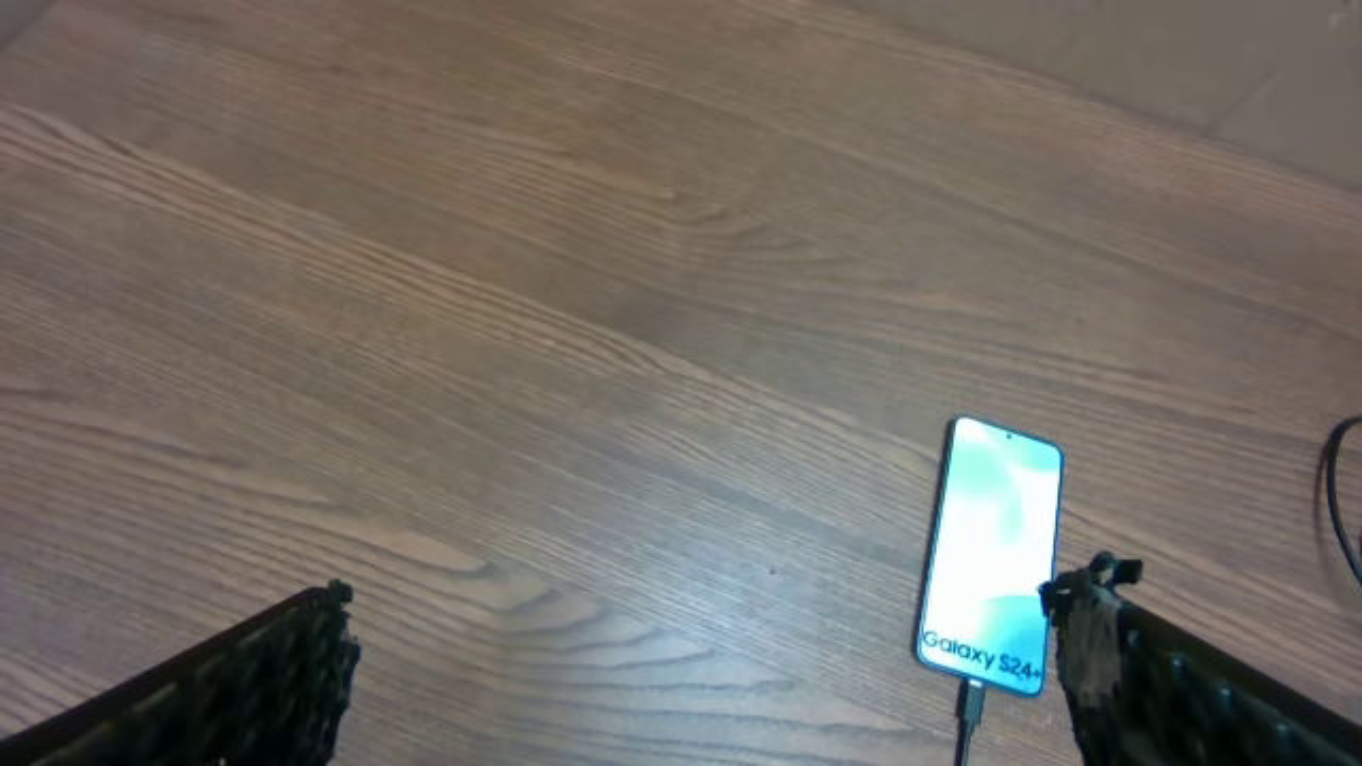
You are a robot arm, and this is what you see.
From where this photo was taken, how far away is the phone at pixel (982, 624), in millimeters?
401 millimeters

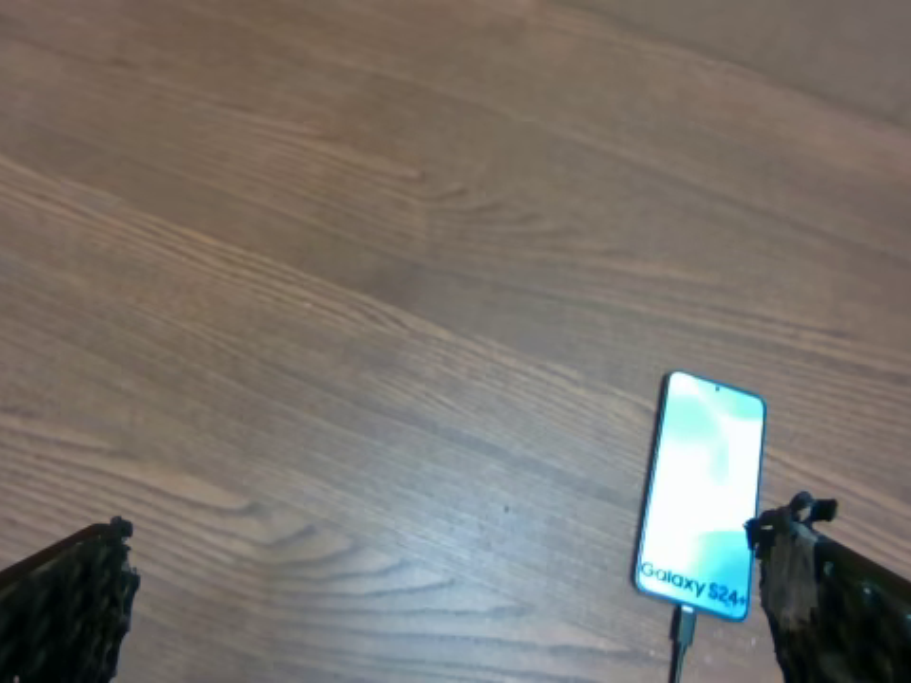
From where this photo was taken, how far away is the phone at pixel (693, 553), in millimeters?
402 millimeters

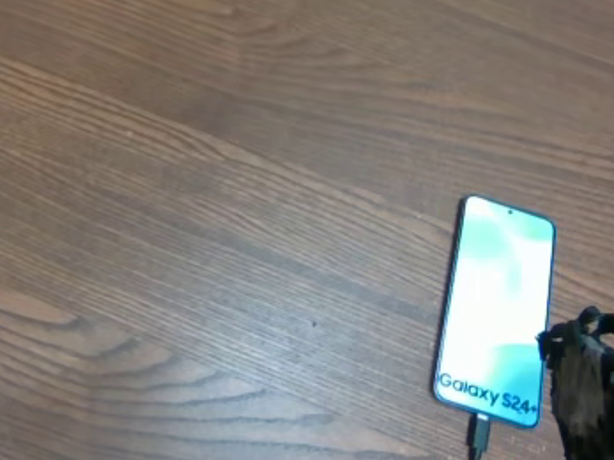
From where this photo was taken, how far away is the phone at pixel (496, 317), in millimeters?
416 millimeters

